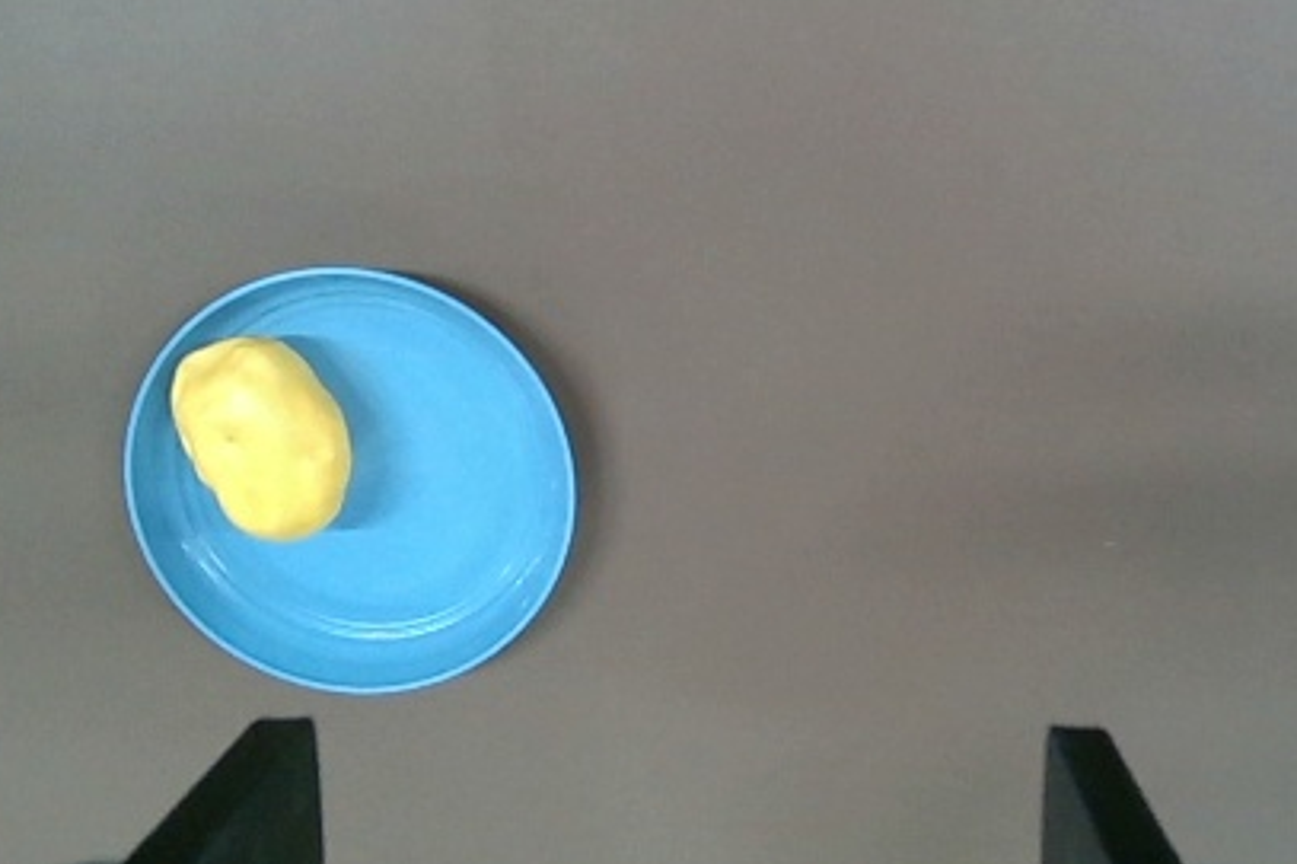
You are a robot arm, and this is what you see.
### gripper aperture needed for the potato? Roughly is fine.
6cm.

### Depth of the potato from the viewer? Roughly is fine.
51cm.

### What's the real length of the potato, longest dimension? Roughly is fine.
9cm.

